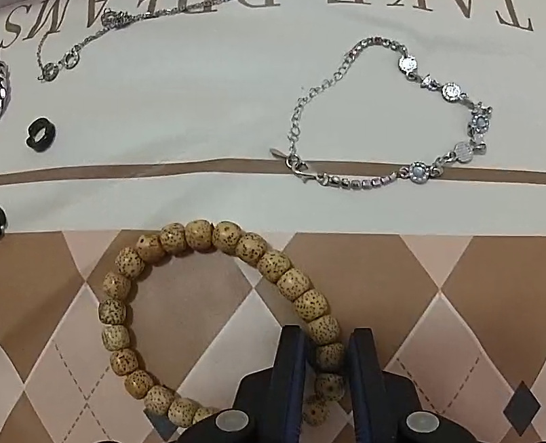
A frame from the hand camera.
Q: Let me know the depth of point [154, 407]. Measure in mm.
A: Approximately 122 millimeters.
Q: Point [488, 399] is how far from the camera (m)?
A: It's about 0.115 meters away.
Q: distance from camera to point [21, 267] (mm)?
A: Point [21, 267] sits about 140 millimeters away.
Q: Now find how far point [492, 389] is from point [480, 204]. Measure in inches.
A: It's about 2.5 inches.
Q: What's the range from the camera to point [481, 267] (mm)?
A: It's roughly 126 millimeters from the lens.
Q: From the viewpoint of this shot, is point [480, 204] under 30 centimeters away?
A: Yes.
